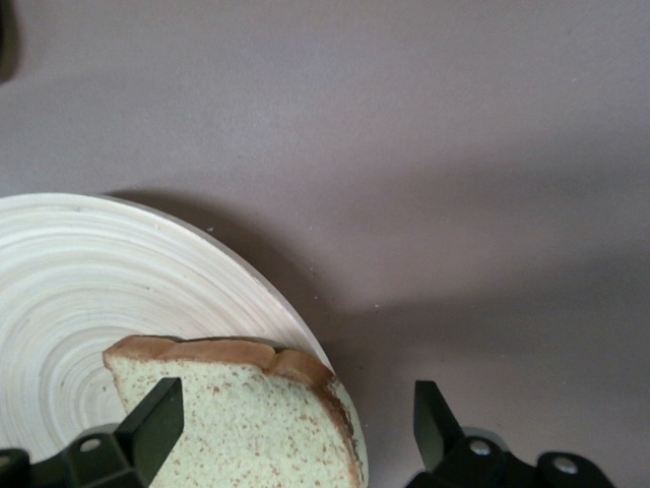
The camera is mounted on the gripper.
Tell me how the hand must move, in its own frame, to be at the plate located at column 70, row 296. Report lengths in inches. No need to be exact. Just the number. Positive means right and up and forward. -> (-5, +1, +3)
How far is the bread located at column 245, row 427 from the end effector fingertips (inches)? No need to be exact. Just the number. -> 2
